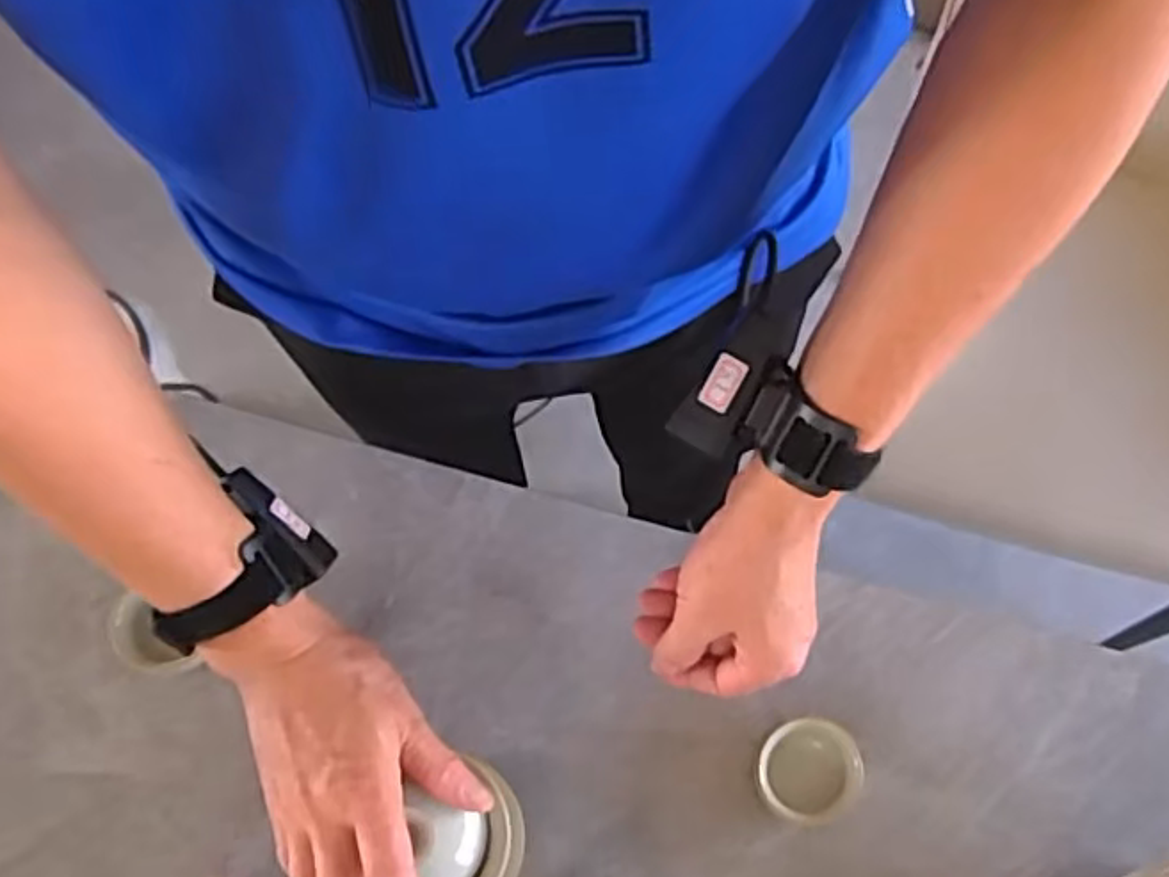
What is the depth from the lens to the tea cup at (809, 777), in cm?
58.3
